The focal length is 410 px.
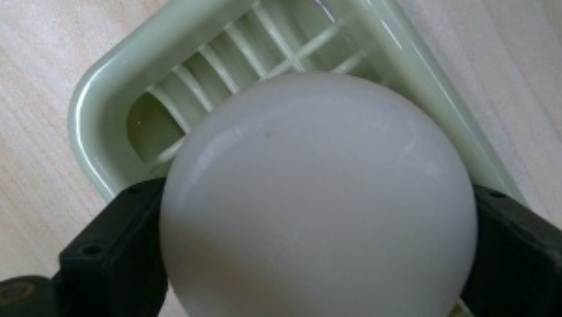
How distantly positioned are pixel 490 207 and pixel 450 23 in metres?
0.062

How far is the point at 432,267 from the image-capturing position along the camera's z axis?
2.97 inches

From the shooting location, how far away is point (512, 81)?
12.2 cm

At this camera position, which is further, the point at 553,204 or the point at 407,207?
the point at 553,204

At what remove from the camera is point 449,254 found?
76 millimetres

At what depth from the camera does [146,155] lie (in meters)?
0.106

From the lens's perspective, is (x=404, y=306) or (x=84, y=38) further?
(x=84, y=38)

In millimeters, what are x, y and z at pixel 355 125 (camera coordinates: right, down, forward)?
(13, -6, 72)

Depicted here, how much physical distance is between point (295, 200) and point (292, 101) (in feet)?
0.058

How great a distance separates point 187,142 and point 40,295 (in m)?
0.035

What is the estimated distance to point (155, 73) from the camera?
0.322ft

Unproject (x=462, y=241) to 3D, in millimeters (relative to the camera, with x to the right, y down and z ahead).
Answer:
(34, 16, 77)

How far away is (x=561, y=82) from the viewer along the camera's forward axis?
0.121 m

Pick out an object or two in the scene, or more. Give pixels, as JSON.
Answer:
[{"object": "pale green slatted dish", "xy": [154, 97]}]

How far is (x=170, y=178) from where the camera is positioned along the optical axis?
7.8 cm

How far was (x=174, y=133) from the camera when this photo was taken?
0.386 feet
